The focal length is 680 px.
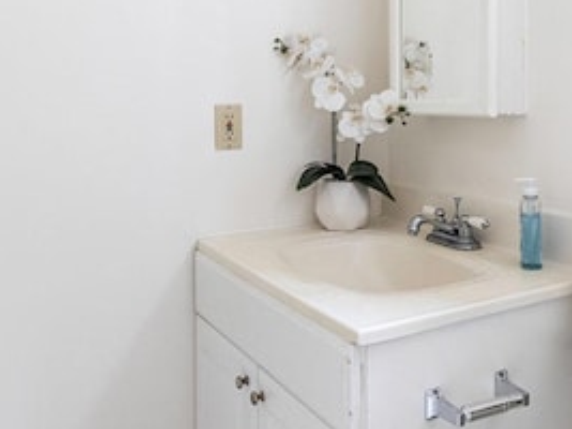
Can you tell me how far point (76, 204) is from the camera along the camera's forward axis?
1.68 meters

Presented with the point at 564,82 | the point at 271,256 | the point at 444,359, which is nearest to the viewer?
the point at 444,359

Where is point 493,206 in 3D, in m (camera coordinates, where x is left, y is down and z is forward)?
(-0.50, -0.02, 1.58)

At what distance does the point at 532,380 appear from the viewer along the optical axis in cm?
120

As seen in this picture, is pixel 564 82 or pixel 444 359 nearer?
pixel 444 359

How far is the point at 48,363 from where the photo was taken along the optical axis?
1.70m

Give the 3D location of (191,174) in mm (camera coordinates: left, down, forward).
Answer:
(224, -104, 1775)

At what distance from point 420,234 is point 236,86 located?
0.61 metres

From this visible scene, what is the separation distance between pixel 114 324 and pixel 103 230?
9.0 inches

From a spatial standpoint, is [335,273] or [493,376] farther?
[335,273]

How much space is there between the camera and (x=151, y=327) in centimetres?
178

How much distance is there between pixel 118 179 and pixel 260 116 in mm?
386

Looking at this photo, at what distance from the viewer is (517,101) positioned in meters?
1.44

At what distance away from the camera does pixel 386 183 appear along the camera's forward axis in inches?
78.7

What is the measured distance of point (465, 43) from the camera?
1.49 m

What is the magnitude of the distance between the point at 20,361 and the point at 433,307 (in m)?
1.01

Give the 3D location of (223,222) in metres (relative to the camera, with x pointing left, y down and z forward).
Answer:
(0.15, 0.02, 1.83)

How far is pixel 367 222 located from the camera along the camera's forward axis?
6.21 feet

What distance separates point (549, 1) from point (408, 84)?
1.48 ft

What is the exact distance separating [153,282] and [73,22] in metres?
0.64

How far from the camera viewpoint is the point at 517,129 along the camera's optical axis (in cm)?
148

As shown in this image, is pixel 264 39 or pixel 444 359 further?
pixel 264 39

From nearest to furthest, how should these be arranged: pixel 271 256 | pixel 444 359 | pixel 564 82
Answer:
pixel 444 359 → pixel 564 82 → pixel 271 256
